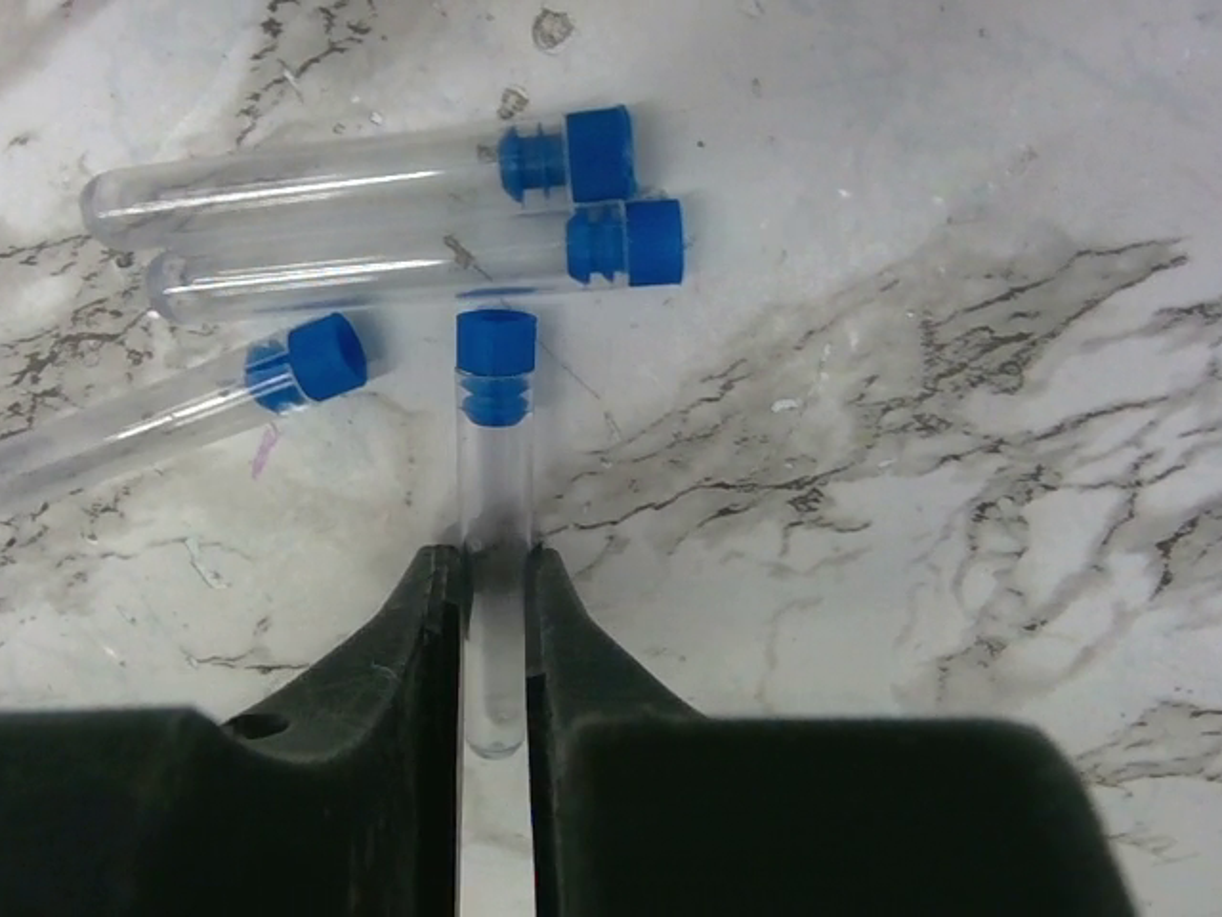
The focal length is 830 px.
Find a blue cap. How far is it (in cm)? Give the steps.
Location: (598, 128)
Edge pixels: (597, 109), (603, 198)
Span in the image = sqrt((603 - 597)^2 + (198 - 109)^2) = 89 px
True span: about 1.2 cm
Distance = focal length * true span / span in the image = 830 * 1.2 / 89 = 11.2 cm
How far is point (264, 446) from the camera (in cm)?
14.7
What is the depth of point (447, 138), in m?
0.127
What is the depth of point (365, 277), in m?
0.135
